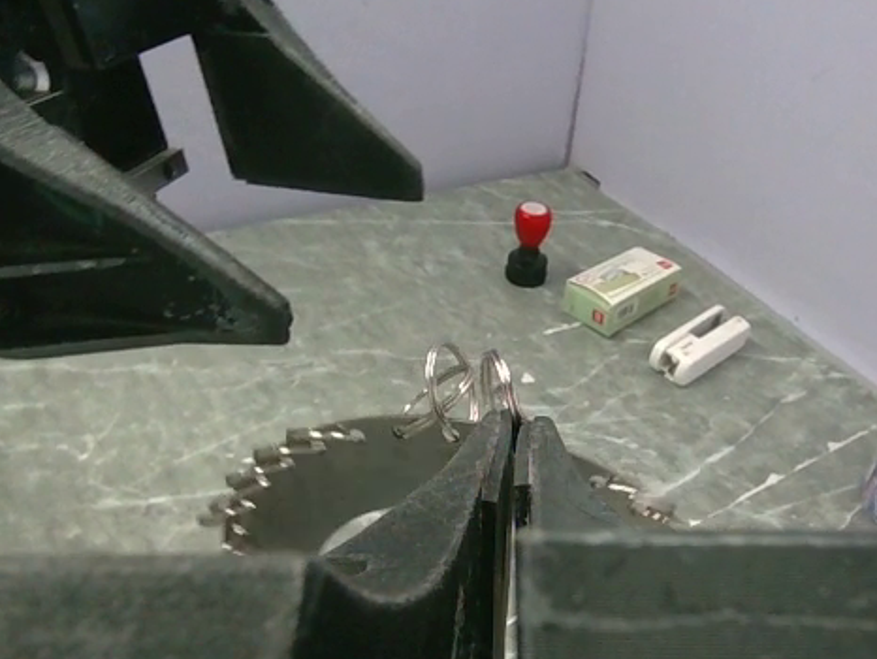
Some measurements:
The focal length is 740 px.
Say the depth of the white stapler.
Answer: 25.3 inches
how wide the white stapler is?
Answer: 1.7 inches
